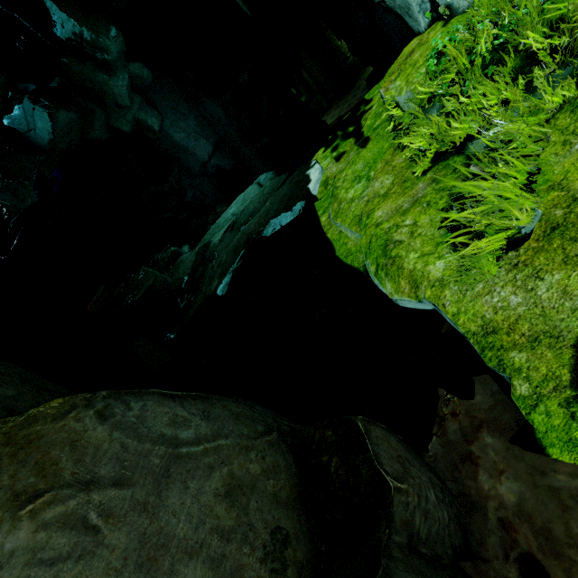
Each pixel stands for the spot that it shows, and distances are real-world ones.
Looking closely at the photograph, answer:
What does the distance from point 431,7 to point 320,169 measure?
3.70 metres

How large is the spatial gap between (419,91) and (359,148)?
2.21 m

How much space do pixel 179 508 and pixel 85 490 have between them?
402mm

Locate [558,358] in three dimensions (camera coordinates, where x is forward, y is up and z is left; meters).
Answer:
(1.69, -0.40, -1.58)

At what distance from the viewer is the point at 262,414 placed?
2361 millimetres

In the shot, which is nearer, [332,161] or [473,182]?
[473,182]

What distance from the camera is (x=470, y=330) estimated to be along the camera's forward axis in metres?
2.18

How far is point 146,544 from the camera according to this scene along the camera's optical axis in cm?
116

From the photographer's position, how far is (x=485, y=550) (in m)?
1.60

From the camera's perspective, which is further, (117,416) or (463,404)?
(463,404)

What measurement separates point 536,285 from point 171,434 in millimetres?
2420

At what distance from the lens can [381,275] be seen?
10.5 ft

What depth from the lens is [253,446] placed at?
5.92 feet

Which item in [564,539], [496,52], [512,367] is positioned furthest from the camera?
[496,52]

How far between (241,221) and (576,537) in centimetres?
1103

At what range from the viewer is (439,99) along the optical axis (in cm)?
321

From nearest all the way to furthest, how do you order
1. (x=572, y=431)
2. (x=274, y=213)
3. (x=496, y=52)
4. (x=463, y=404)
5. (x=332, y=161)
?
(x=572, y=431) < (x=463, y=404) < (x=496, y=52) < (x=332, y=161) < (x=274, y=213)

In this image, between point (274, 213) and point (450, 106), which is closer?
point (450, 106)

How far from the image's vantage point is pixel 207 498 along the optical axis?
143cm

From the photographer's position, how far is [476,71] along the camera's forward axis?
263cm

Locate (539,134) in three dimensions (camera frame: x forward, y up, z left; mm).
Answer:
(1497, 802, -1298)

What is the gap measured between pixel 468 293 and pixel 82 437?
259 centimetres

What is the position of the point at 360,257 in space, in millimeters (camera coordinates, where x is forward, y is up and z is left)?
(4180, 451, -1038)
